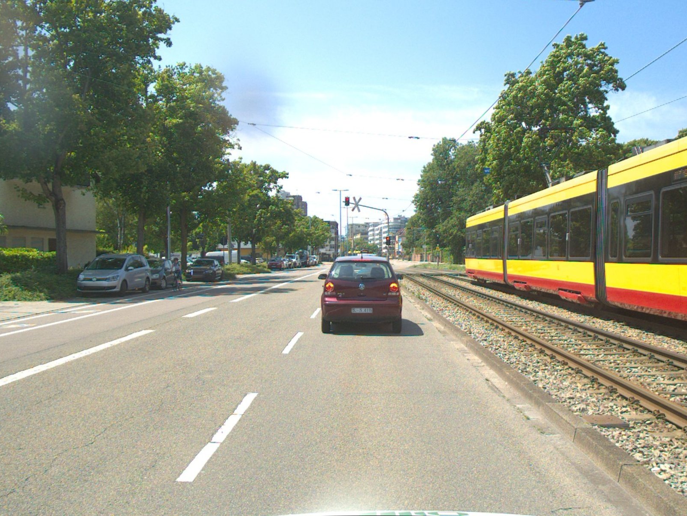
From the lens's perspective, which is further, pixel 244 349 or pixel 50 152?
pixel 50 152

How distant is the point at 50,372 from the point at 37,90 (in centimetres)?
2468

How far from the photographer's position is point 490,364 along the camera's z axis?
31.7ft

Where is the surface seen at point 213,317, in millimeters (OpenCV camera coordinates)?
(-3173, 1382, 17081)

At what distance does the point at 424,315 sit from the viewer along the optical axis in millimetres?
17699

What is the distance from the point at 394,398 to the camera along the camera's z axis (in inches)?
294

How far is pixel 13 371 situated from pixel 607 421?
24.5 ft

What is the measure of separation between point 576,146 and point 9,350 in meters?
46.1

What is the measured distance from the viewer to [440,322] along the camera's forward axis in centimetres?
1584

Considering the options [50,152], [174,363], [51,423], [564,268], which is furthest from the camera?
[50,152]

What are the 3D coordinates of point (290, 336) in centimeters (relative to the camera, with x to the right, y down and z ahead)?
(-99, 140, 1299)

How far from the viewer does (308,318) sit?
1679 centimetres

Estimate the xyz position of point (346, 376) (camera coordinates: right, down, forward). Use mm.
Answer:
(39, 1414, 8672)

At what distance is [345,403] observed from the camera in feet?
23.7

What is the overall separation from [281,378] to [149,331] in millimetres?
6048

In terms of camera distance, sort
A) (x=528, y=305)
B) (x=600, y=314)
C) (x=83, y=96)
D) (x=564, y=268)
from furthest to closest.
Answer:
(x=83, y=96), (x=528, y=305), (x=564, y=268), (x=600, y=314)

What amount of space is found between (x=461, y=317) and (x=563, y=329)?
2985mm

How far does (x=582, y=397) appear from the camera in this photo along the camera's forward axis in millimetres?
7238

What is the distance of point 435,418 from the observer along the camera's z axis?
661cm

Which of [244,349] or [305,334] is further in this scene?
[305,334]

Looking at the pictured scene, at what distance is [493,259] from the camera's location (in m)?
29.5

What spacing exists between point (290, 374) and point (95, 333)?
6642mm

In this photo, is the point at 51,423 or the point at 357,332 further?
the point at 357,332
